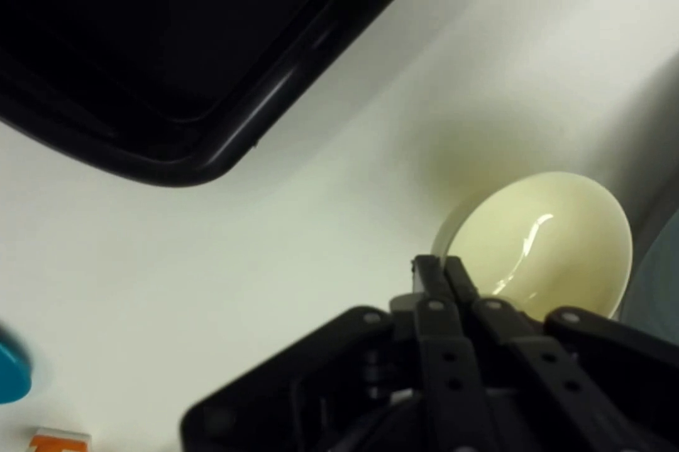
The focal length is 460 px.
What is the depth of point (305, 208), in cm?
21.8
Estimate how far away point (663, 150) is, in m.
0.192
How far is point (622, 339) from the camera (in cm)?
11.0
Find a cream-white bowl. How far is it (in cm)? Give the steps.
Pixel: (542, 243)
Opposite edges: (473, 210), (628, 277)
Size in pixels = √((628 − 473)² + (277 − 210)²) = 169 px
Real size ≈ 6.6 cm
Depth = focal length × real size / size in pixels = 460 × 6.6 / 169 = 18.0 cm
